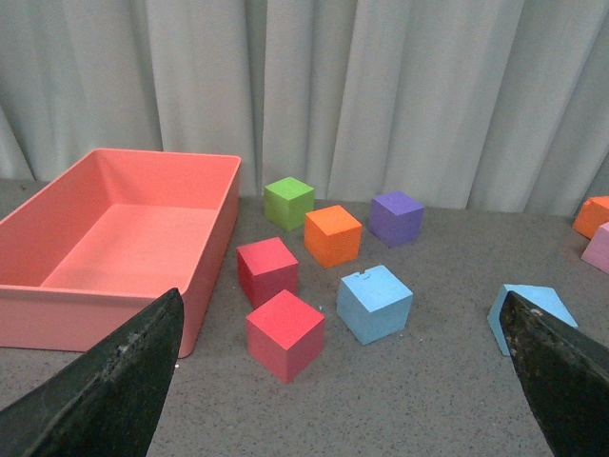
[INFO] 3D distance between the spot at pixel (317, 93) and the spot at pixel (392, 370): 17.7 inches.
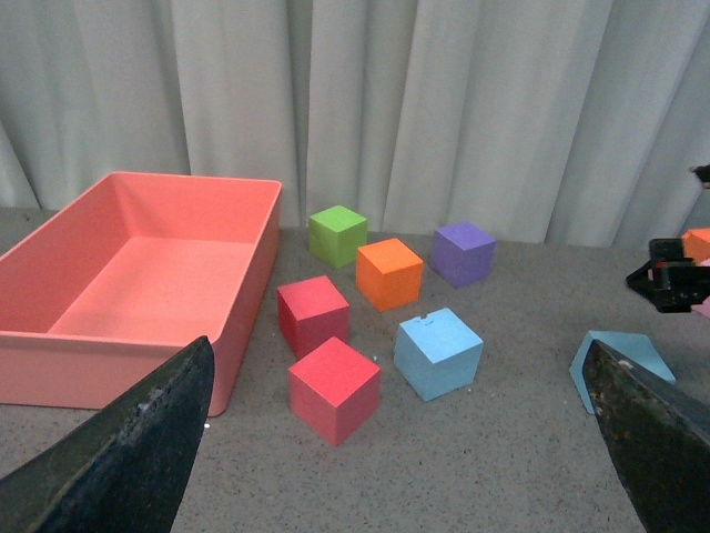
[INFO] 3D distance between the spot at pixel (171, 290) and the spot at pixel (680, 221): 30.2 inches.
